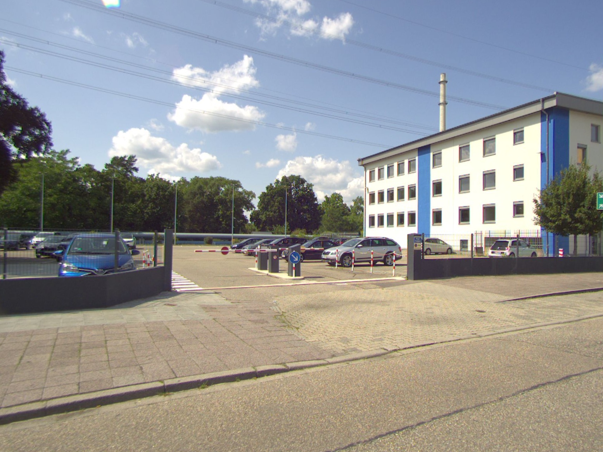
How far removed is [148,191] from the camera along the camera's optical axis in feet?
239

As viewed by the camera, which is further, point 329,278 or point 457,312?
point 329,278

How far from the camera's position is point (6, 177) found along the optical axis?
21.3 m

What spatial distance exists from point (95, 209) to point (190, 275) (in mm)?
62769

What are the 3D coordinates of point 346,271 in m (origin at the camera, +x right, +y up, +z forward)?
(1.87, -1.84, 16.04)

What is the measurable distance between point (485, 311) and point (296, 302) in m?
4.23

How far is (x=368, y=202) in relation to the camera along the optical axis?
52.9m

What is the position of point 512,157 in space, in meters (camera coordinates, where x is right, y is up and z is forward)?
(18.28, 5.66, 33.25)

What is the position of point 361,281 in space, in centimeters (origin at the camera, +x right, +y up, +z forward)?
(204, -181, 1296)

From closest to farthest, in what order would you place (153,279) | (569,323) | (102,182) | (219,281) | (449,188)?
(569,323) < (153,279) < (219,281) < (449,188) < (102,182)

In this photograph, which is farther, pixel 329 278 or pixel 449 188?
pixel 449 188

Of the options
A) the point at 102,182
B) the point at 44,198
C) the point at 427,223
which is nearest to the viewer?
the point at 427,223

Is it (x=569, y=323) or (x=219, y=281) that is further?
(x=219, y=281)

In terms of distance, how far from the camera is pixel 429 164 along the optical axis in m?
42.2

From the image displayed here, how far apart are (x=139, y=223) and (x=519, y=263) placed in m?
69.0

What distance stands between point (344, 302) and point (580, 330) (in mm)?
4722

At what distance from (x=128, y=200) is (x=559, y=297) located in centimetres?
7464

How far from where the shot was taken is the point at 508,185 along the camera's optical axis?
33.5 meters

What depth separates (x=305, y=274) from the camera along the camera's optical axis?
46.3ft

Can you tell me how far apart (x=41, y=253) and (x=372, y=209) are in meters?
38.0

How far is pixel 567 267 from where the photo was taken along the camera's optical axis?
17.1 meters

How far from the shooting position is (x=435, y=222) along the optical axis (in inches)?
1631

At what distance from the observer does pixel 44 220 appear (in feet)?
216
